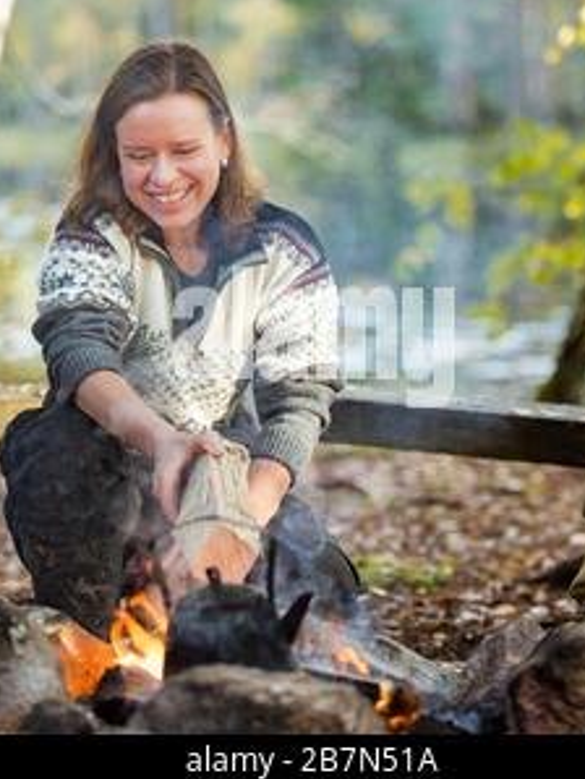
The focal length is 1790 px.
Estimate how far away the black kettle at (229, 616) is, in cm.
293.6
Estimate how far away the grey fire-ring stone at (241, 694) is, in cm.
266.2
